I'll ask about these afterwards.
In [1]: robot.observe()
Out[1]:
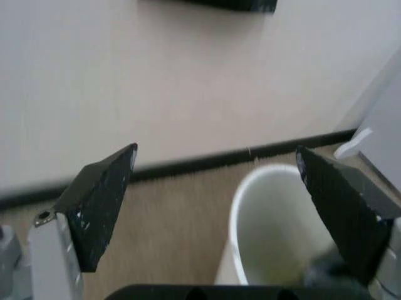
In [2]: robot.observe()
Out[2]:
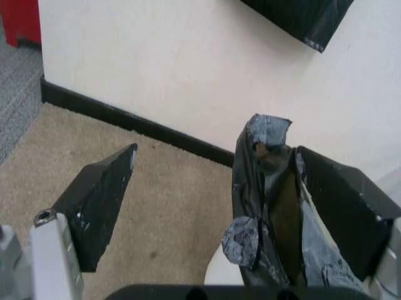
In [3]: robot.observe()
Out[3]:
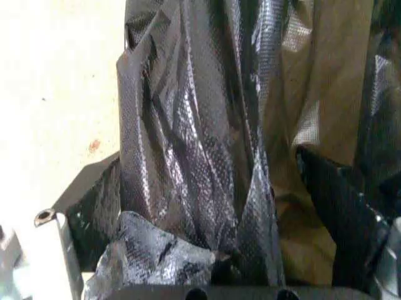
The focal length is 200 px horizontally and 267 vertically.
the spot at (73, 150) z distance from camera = 31.0 cm
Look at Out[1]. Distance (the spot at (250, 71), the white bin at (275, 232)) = 33.4 cm
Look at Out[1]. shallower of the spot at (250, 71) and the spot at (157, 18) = the spot at (157, 18)
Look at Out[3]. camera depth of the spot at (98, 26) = 33.3 cm
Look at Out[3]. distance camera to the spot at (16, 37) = 30.7 cm
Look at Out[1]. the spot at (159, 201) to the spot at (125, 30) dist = 35.4 cm
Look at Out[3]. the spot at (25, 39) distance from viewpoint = 31.0 cm
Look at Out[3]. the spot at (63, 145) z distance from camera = 30.7 cm
